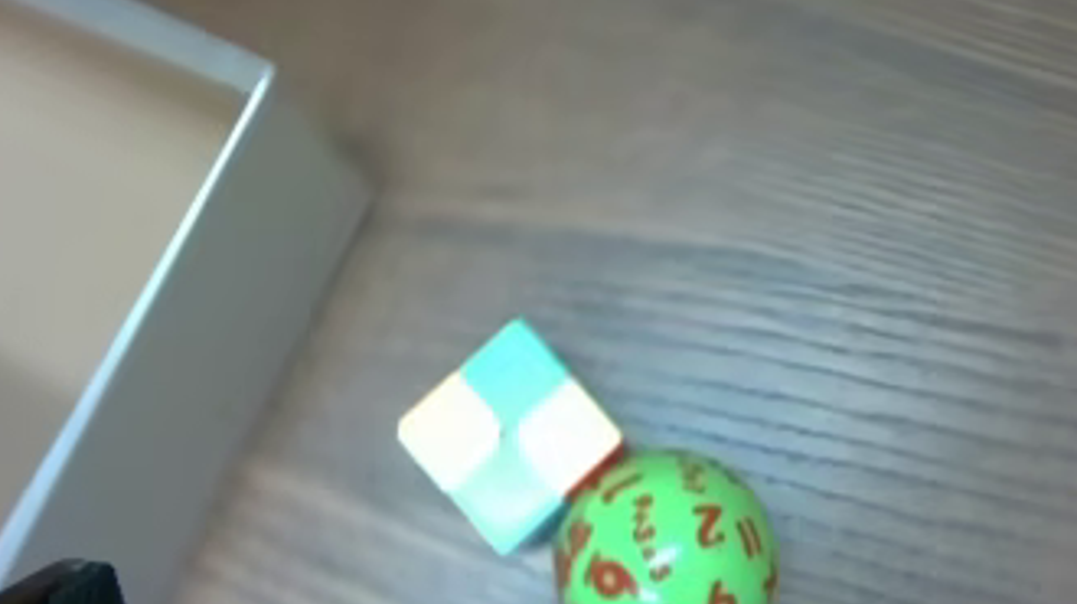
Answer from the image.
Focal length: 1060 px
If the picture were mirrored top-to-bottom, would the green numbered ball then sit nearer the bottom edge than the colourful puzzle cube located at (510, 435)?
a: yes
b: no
b

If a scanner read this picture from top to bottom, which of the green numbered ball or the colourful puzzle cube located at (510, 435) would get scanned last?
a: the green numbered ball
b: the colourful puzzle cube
a

